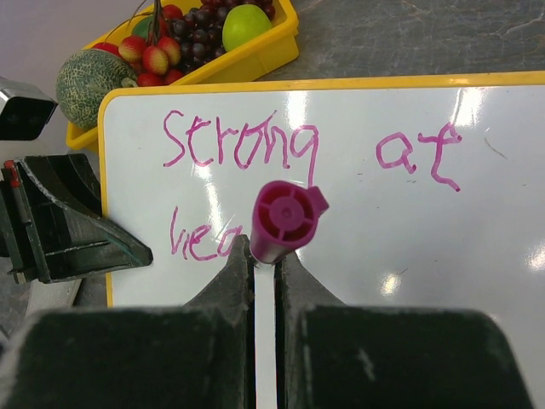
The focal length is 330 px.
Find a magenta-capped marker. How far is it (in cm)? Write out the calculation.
Pixel: (288, 210)
Opposite edges: (252, 218), (315, 229)
Size in pixels = √((315 - 252)² + (229 - 218)²) = 64 px
Real size ≈ 1.3 cm
Distance from the camera = focal length · real size / size in pixels = 330 · 1.3 / 64 = 6.7 cm
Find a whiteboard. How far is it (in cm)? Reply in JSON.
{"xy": [428, 175], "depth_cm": 16.7}
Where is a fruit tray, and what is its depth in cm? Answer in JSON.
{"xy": [271, 50], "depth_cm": 43.7}
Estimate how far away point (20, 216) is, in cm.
25.8
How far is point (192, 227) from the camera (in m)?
0.24
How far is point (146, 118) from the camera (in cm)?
24.3
